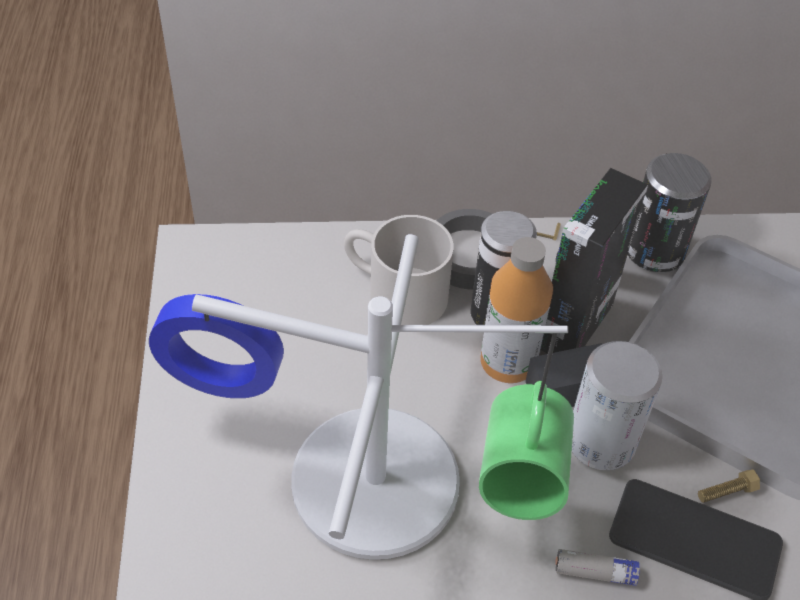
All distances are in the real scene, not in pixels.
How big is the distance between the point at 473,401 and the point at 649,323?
207 millimetres

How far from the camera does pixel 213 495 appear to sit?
99.5cm

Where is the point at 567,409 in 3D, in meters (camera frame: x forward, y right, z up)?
(0.919, 0.141, -0.092)

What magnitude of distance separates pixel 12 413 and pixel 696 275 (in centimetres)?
127.4

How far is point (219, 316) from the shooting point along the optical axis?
0.843 m

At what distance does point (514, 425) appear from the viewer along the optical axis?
88.7 cm

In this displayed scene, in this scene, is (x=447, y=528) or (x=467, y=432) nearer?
(x=447, y=528)

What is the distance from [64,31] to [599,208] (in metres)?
1.975

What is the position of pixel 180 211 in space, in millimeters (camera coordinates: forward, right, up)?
(2247, -453, 183)

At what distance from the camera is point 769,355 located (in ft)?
3.652

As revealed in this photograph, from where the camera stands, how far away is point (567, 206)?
1.615 m

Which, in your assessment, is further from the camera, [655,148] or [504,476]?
[655,148]

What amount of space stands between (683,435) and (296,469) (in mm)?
371

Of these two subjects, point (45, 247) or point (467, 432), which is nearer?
point (467, 432)

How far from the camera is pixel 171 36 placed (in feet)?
4.393

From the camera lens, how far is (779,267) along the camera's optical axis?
1.170 metres

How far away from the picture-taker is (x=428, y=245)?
1136 mm
